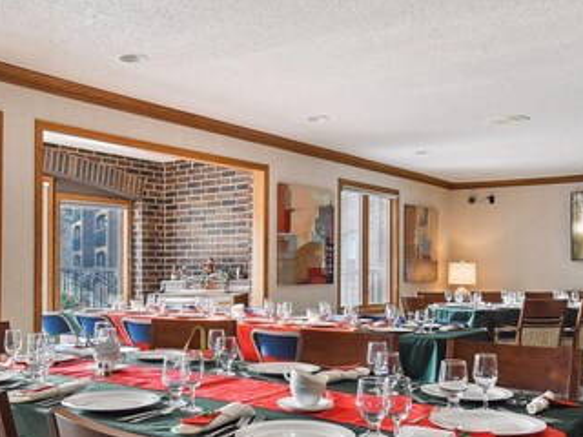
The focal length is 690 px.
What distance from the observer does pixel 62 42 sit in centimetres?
384

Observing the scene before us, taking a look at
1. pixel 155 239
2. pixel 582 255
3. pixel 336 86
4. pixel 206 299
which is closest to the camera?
pixel 336 86

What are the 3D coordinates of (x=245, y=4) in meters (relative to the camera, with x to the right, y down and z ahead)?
(-0.22, -1.00, 3.32)

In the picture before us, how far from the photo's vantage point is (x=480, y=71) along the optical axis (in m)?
4.49

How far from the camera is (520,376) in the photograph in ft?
7.58

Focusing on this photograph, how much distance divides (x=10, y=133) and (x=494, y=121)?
152 inches

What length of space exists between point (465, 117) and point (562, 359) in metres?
3.81

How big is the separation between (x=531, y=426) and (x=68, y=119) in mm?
3852

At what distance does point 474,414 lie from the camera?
5.97 ft

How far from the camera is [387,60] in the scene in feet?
13.9

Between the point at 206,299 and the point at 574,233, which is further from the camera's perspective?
the point at 574,233

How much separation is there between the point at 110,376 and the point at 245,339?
6.47 ft

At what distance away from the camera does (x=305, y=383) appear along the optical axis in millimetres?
1881

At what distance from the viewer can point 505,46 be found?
3.99 m

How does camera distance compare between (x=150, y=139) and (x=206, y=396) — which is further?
(x=150, y=139)

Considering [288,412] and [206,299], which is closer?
[288,412]

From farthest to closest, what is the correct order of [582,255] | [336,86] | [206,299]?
1. [582,255]
2. [206,299]
3. [336,86]

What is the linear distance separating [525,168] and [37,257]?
6.21 metres

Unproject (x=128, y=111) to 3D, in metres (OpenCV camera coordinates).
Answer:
(-1.21, -0.79, 5.13)

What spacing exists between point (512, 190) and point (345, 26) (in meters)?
6.57

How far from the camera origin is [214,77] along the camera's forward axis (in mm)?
4570

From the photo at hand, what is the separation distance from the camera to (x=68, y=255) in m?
7.17

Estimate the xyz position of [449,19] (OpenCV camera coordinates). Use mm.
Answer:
(775, -981, 3547)
